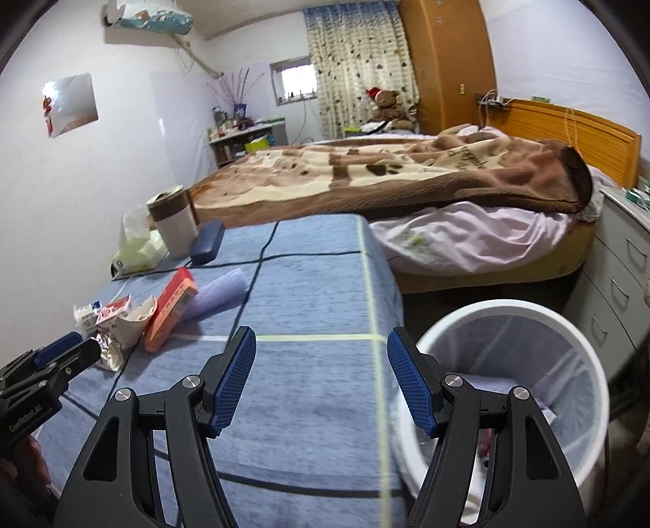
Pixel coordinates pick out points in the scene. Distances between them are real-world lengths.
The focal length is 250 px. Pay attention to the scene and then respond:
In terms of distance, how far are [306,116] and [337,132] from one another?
1.256 ft

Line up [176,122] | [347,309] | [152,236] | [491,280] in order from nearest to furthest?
1. [347,309]
2. [152,236]
3. [491,280]
4. [176,122]

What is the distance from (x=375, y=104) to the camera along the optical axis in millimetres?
2068

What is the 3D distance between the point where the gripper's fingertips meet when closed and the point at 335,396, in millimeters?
94

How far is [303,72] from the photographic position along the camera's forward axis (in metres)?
2.007

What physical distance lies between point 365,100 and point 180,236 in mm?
2417

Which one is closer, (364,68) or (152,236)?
(152,236)

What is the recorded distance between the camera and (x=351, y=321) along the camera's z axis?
25.5cm

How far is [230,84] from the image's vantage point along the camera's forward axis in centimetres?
203.7

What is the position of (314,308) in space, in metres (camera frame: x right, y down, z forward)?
(-0.005, 0.043, 0.281)

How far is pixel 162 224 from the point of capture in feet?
1.333

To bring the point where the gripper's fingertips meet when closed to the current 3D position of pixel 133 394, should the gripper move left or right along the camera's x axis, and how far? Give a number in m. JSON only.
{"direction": "left", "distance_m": 0.064}

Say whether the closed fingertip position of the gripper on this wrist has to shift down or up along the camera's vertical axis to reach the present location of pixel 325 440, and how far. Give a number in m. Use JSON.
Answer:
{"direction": "down", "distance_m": 0.095}

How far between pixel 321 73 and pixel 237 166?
1581 millimetres

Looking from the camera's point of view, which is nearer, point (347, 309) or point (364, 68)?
point (347, 309)

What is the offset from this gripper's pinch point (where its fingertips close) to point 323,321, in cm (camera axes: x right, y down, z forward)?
(0.4, 1.9, 13.2)

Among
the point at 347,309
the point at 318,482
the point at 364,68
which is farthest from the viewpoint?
the point at 364,68

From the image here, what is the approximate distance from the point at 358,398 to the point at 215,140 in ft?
8.367

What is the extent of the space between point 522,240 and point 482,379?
0.423 m

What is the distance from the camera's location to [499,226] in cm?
48.1

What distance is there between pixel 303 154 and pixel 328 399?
123.6 centimetres

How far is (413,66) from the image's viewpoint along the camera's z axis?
1.680 m

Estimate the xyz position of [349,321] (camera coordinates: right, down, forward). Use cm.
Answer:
(3.2, 5.4, 25.7)

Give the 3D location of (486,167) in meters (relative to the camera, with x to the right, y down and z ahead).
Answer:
(0.607, -0.373, 0.705)

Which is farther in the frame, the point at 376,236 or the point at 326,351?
the point at 376,236

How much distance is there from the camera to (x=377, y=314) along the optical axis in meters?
0.262

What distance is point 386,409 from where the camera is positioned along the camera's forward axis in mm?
173
